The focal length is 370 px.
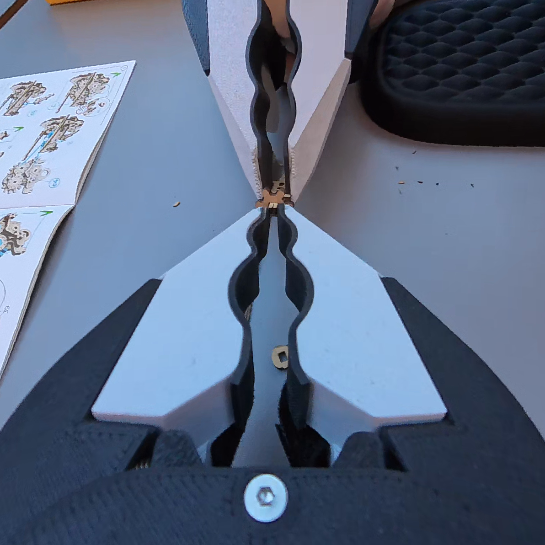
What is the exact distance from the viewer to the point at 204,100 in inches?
10.27

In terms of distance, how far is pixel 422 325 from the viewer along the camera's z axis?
3.25 inches

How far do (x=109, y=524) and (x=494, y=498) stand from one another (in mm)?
54

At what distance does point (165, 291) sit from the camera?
93 millimetres

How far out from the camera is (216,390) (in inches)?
2.80

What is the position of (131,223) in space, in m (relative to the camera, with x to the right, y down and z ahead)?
(-0.085, -0.030, 0.219)

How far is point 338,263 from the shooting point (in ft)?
0.331

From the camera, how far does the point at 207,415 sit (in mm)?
71

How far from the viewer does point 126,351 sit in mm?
78

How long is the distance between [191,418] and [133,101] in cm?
27.8

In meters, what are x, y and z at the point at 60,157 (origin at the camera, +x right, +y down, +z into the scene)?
(-0.149, -0.083, 0.254)

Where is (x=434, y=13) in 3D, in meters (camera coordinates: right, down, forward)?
(0.108, -0.174, 0.231)

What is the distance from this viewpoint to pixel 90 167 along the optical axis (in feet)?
0.813

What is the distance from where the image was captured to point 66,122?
27.6 centimetres
